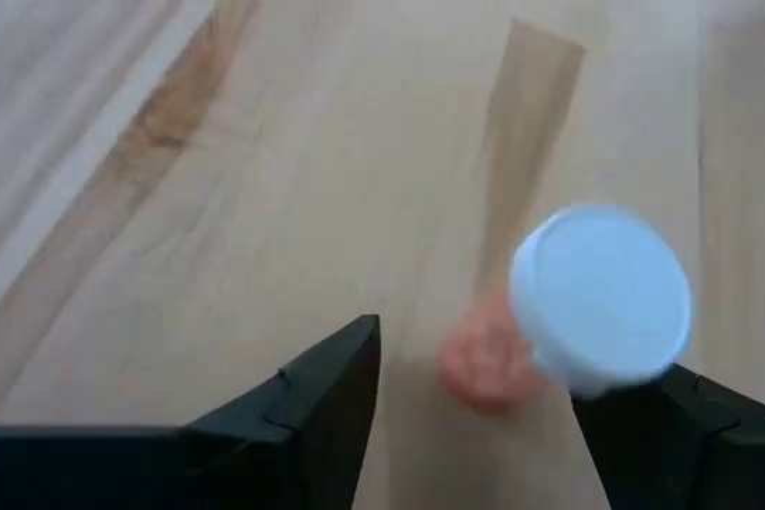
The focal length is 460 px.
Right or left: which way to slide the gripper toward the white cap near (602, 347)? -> Right
